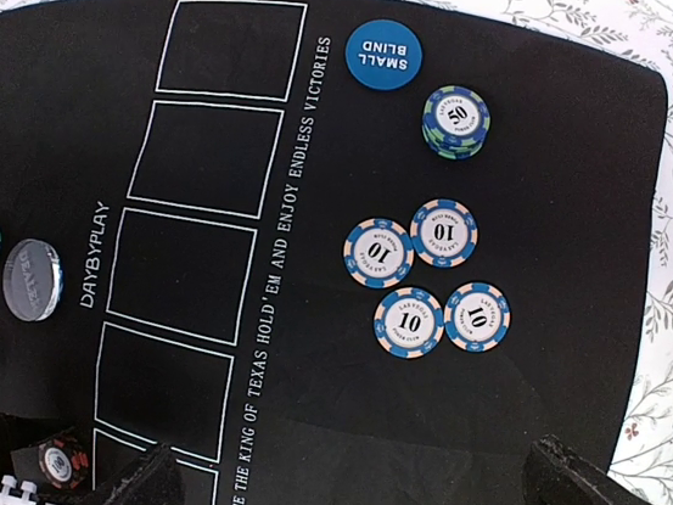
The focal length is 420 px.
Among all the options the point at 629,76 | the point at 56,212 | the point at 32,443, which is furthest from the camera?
the point at 56,212

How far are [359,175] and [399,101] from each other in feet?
0.180

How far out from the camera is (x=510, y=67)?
0.780ft

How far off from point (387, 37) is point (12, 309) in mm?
328

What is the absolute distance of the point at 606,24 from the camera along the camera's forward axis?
248mm

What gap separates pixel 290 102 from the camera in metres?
0.250

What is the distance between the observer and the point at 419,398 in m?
0.225

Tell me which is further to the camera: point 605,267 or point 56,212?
point 56,212

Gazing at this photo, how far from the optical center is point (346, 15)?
0.244 metres

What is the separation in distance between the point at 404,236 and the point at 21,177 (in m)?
0.296

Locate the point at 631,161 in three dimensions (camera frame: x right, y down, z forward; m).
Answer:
(0.197, -0.062, 0.226)

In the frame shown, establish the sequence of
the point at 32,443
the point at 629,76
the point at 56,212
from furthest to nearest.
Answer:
the point at 56,212 → the point at 629,76 → the point at 32,443

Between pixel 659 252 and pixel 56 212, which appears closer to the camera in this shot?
pixel 659 252

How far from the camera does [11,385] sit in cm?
24.4

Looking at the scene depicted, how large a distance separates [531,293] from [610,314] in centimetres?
6.0

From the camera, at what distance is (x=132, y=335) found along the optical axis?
0.792ft

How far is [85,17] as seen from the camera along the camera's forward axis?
26.0 centimetres

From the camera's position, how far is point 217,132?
0.252m

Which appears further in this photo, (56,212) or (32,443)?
(56,212)

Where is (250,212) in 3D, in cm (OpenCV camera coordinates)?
(-5.2, -2.4, 24.4)

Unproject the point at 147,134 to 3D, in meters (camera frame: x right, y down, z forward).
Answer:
(-0.129, -0.080, 0.255)

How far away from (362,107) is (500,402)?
19.7cm

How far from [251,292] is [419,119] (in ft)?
0.476
